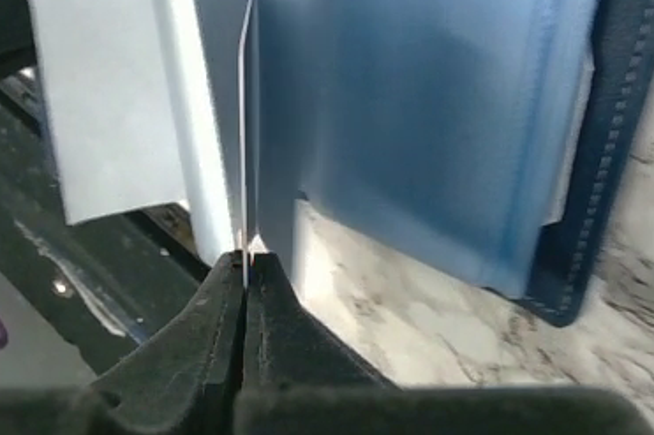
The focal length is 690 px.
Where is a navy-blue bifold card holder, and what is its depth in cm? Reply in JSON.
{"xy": [388, 16], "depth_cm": 14.8}
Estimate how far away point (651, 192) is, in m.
0.137
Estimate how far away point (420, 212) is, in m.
0.167
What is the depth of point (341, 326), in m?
0.220
